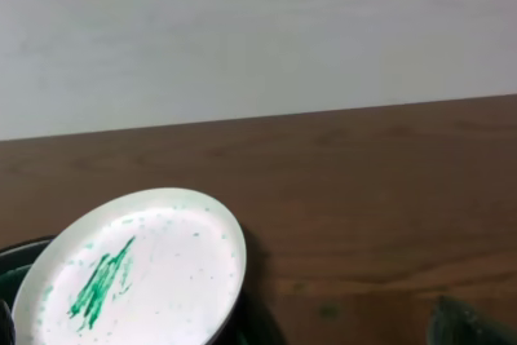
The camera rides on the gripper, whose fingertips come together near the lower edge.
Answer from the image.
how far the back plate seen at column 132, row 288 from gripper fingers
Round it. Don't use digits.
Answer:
nine inches
